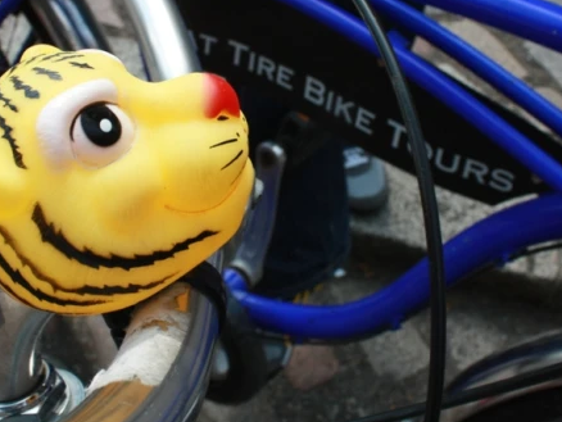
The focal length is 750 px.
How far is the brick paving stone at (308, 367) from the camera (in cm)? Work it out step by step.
Opposite edges: (285, 368), (340, 368)
True span ≈ 11.9 cm
Apparent span = 340 - 285 = 55 px
Distance from the camera = focal length * true span / apparent span = 750 * 11.9 / 55 = 162.3 cm
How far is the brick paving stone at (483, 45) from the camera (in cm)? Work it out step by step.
Opposite edges: (452, 21), (527, 73)
True span ≈ 26.9 cm
Apparent span = sqrt((527 - 452)^2 + (73 - 21)^2) = 91 px
Distance from the camera = focal length * true span / apparent span = 750 * 26.9 / 91 = 221.7 cm
